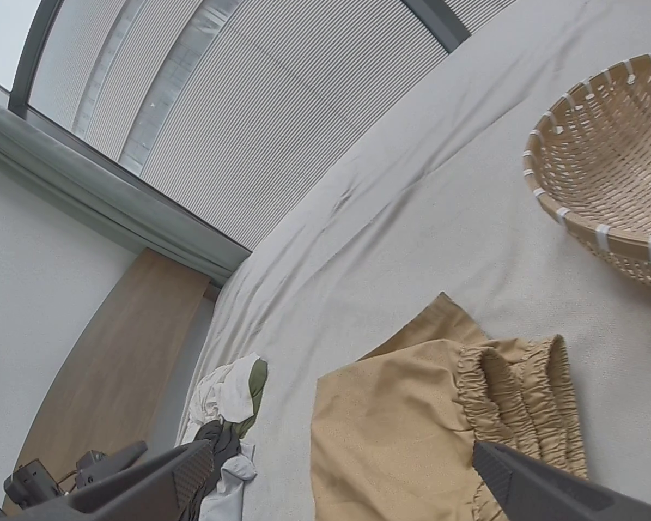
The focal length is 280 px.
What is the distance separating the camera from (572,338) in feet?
0.54

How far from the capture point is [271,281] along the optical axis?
85.4 centimetres

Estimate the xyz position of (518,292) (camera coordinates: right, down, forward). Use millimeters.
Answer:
(179, 25, 228)

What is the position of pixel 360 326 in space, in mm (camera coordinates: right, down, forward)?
(50, 93, 395)

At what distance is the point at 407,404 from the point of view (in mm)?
231

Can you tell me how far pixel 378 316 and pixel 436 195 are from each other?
0.21 m

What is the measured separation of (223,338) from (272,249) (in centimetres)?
37.4

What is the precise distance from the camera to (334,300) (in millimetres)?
490

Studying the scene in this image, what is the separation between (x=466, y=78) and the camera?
612 millimetres

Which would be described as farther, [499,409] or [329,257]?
[329,257]

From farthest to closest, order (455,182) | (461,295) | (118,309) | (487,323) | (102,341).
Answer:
(118,309)
(102,341)
(455,182)
(461,295)
(487,323)

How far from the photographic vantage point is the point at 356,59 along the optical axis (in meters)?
1.05

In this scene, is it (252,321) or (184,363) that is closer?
(252,321)

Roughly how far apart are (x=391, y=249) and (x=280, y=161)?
993 mm

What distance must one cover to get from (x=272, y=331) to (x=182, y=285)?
0.94 m

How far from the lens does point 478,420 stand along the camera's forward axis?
0.16 meters

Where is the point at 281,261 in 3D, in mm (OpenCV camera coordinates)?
(-138, 1, 884)

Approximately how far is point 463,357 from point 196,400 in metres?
0.67

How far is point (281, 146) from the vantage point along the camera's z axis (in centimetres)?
124.1

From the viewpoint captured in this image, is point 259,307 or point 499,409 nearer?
point 499,409

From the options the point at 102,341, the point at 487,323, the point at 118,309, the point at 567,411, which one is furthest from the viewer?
the point at 118,309

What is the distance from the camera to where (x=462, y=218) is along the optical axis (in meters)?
0.35

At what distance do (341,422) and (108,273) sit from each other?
4.784 ft
